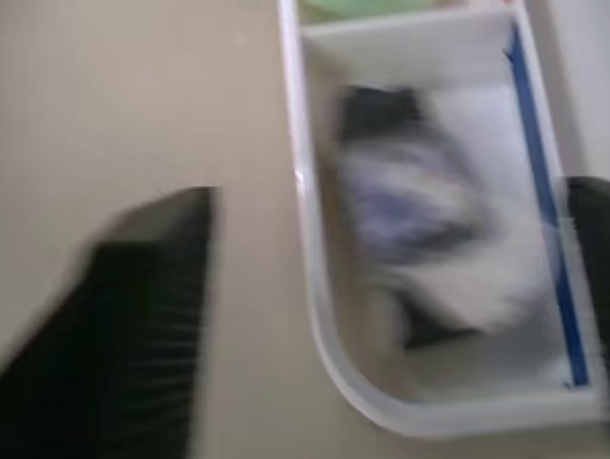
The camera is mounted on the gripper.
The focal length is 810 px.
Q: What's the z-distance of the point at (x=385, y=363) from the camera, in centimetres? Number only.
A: 13.2
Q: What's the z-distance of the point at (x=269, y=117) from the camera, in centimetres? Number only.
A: 15.2
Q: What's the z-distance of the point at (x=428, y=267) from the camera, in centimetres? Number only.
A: 12.8
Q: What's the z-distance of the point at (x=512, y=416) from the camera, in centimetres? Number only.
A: 12.1
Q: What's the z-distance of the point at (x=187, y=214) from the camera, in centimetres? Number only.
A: 10.0
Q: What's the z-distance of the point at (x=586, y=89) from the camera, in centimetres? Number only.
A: 14.2
